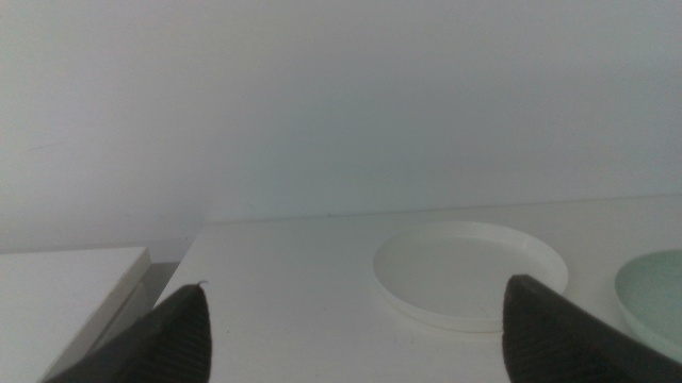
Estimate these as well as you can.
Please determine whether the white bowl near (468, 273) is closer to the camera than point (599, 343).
no
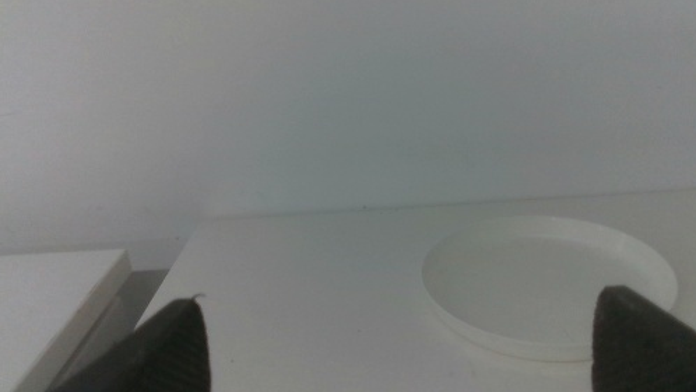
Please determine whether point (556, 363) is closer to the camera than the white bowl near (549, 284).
yes
